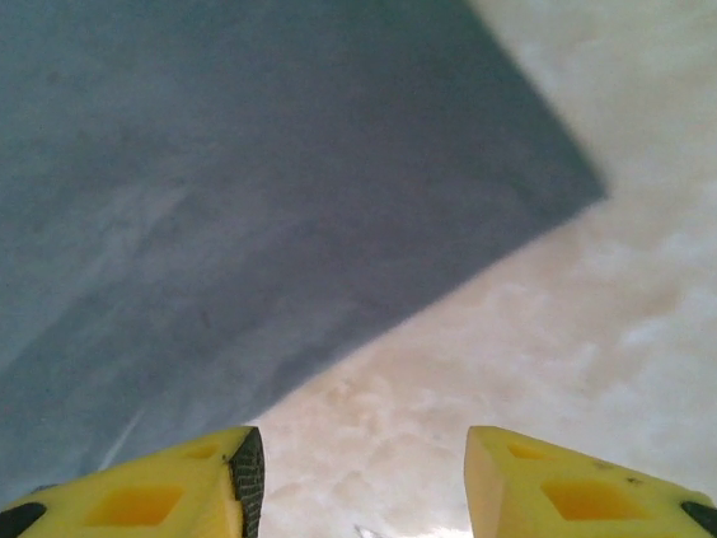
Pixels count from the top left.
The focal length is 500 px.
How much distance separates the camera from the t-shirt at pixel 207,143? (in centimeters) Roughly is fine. 26 cm
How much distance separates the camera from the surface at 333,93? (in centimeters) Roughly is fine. 23 cm
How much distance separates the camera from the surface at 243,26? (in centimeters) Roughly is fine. 25 cm
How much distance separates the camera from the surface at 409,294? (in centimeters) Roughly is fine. 22 cm
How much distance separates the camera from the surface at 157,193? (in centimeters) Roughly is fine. 28 cm
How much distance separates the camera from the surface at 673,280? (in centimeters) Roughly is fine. 18 cm
